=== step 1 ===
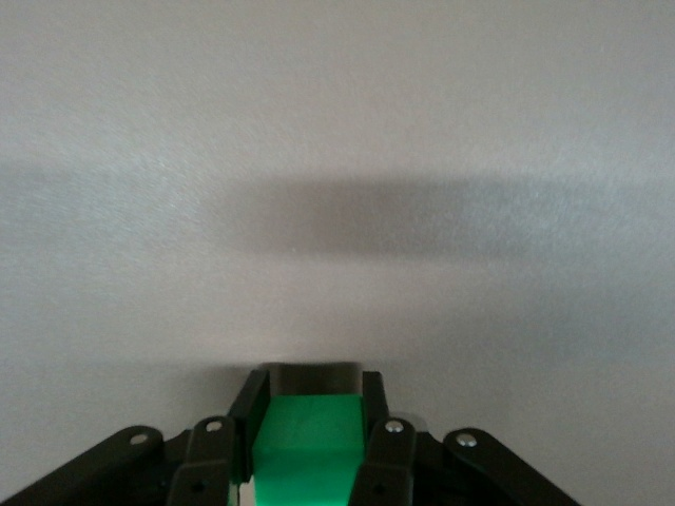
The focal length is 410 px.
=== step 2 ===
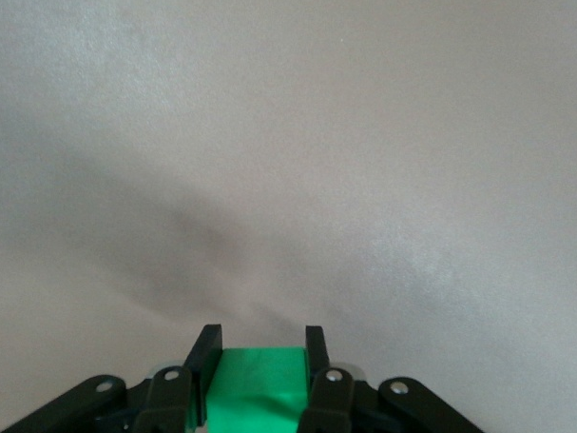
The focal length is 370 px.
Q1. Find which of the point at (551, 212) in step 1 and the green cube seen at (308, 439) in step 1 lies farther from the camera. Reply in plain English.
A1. My answer is the point at (551, 212) in step 1.

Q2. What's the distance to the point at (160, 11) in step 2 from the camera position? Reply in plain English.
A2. Estimated at 205 mm.

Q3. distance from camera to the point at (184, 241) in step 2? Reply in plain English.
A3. The depth is 226 mm.

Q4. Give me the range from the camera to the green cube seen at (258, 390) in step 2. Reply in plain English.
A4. Around 131 mm.

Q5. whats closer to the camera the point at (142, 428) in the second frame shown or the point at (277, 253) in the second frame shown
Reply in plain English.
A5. The point at (142, 428) in the second frame shown, by the look of it.

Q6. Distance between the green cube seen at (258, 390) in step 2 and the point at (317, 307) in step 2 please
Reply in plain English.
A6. Approximately 113 mm.

